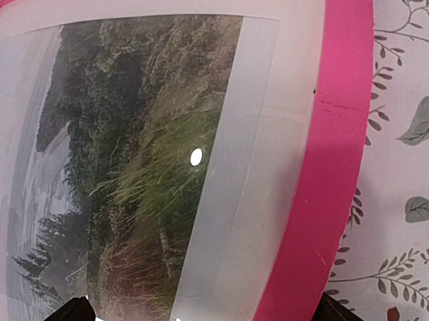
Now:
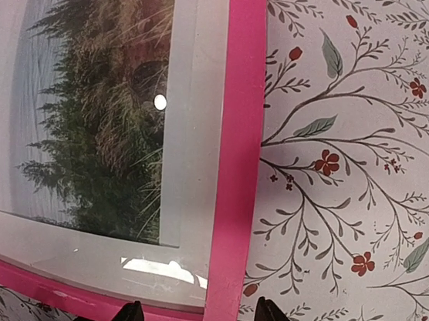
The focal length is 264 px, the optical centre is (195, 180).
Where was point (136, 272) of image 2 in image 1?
out of view
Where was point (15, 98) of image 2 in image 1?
[6, 298]
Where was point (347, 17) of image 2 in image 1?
[389, 311]
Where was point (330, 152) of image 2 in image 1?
out of view
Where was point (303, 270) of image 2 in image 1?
out of view
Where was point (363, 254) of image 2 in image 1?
out of view
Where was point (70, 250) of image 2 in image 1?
out of view
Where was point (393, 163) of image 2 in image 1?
out of view
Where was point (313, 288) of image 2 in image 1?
out of view
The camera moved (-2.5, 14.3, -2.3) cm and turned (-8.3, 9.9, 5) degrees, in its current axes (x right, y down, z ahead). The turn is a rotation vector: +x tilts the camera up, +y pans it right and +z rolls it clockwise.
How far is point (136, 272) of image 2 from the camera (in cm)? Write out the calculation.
Same point in image 1: out of view, so can't triangulate
Estimated depth ≈ 15.9 cm
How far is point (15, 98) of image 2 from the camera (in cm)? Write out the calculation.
Same point in image 1: (6, 298)
Lens distortion: too large to triangulate
Estimated depth ≈ 15.9 cm
